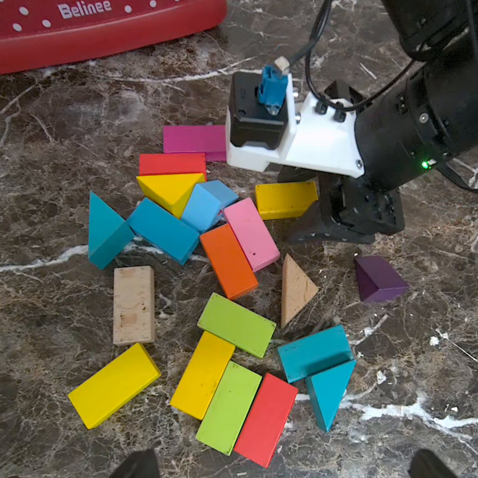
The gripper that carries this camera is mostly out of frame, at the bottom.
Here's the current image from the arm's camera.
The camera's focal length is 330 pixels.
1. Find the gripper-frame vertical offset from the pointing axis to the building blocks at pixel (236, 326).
Down 7.1 centimeters
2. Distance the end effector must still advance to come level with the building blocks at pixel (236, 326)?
17.0 centimeters
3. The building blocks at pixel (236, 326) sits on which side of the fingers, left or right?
Left
